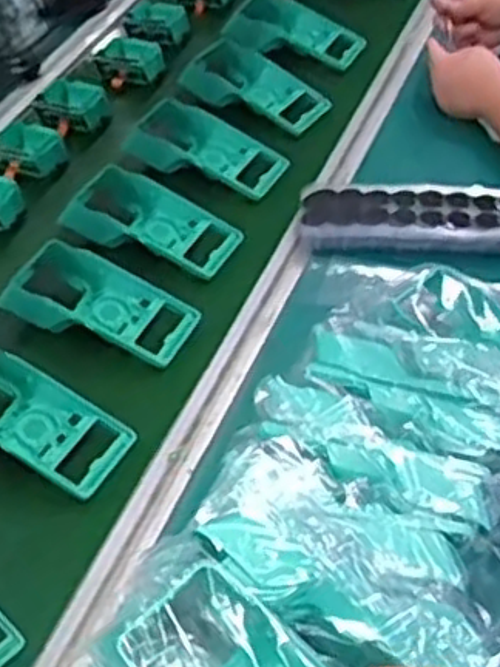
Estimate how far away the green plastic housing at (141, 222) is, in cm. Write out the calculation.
Endpoints: (81, 189), (222, 267)
Actual size ≈ 17.0 cm
Size in pixels = √((222 − 81)² + (267 − 189)²) = 161 px
Focal length ≈ 910 px
Depth = focal length × actual size / size in pixels = 910 × 17.0 / 161 = 96.1 cm
